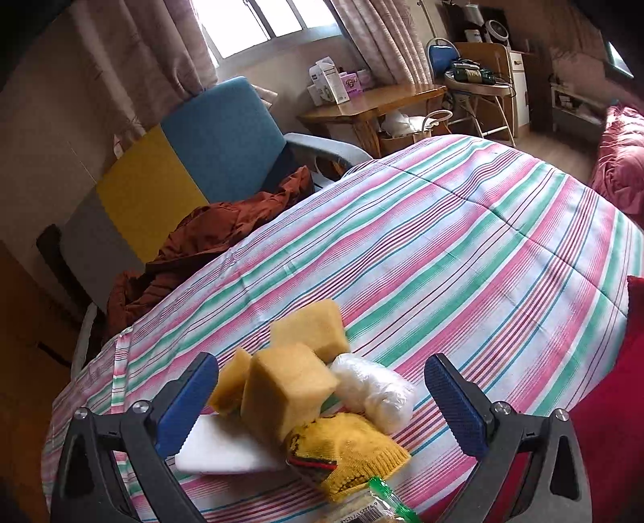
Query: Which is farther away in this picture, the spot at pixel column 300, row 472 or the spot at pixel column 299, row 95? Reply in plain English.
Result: Probably the spot at pixel column 299, row 95.
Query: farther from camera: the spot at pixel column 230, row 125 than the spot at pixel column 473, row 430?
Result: yep
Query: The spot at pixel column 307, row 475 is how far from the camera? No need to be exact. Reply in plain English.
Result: 0.13 m from the camera.
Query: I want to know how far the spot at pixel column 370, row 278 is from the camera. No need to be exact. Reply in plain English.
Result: 0.28 m or so.
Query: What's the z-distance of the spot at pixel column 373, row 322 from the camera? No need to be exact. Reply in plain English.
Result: 0.24 m from the camera.
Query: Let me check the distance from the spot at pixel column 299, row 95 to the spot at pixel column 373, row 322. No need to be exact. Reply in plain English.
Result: They're about 1.28 m apart.
